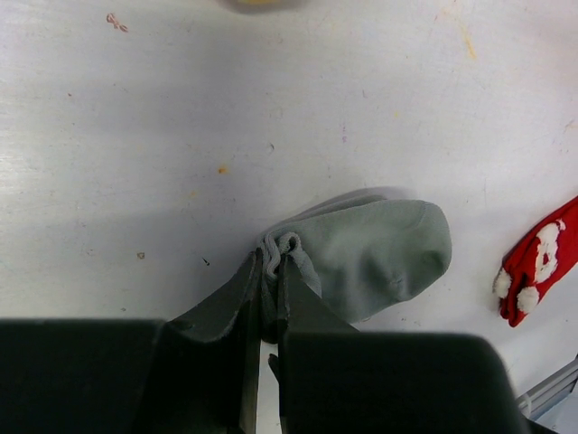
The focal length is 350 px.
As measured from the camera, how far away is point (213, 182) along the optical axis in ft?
0.442

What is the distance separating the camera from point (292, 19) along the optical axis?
127mm

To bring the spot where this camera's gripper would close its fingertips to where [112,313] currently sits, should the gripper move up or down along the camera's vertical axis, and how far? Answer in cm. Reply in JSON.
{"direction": "down", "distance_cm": 1.8}

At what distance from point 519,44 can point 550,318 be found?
1.110 ft

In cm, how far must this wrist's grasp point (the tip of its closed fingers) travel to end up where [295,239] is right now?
1.4

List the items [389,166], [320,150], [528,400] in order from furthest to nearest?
[528,400] > [389,166] > [320,150]

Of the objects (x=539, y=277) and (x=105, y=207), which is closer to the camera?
(x=105, y=207)

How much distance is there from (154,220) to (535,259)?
0.285 metres

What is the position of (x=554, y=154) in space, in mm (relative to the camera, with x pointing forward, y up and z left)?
(263, 49, -201)

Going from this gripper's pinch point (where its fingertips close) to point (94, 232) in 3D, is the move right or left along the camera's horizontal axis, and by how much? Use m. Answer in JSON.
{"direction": "left", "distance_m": 0.060}

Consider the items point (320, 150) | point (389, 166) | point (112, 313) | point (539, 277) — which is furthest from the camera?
point (539, 277)

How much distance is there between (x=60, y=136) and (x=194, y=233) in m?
0.055

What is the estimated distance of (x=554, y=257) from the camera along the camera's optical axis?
304 mm

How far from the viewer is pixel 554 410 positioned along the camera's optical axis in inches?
22.35

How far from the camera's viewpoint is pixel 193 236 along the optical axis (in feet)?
0.455

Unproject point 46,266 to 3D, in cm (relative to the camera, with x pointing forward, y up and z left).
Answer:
(11.6, -1.5, 8.0)

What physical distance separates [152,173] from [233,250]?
0.047 m

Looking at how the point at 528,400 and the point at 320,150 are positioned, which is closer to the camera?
the point at 320,150

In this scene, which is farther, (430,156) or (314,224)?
(430,156)

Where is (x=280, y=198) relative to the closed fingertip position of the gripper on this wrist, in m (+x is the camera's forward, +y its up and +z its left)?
(0.004, 0.027, -0.003)

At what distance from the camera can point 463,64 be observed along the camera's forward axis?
0.180 metres

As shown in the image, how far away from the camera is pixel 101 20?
0.327 feet

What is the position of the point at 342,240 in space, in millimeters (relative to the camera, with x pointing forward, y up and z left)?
(170, -10, -26)

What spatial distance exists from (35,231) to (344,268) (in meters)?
0.129

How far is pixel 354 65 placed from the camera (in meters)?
0.148

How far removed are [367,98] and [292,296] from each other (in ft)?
0.337

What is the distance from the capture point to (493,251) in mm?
271
